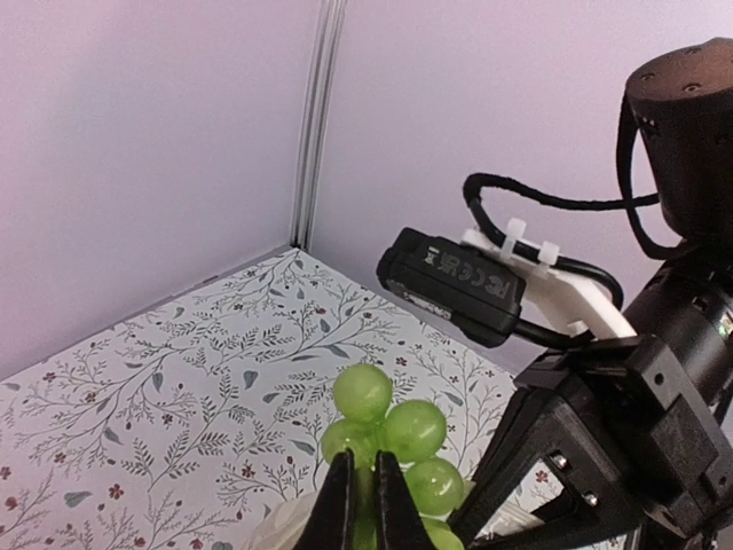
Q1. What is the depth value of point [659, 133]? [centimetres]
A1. Point [659, 133] sits about 9.9 cm away.

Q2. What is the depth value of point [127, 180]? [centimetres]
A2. Point [127, 180] sits about 43.7 cm away.

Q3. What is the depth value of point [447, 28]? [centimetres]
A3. Point [447, 28] sits about 48.9 cm away.

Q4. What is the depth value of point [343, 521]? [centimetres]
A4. Point [343, 521] sits about 6.3 cm away.

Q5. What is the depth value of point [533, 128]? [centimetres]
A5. Point [533, 128] sits about 47.5 cm away.

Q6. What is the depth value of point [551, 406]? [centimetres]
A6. Point [551, 406] sits about 10.7 cm away.

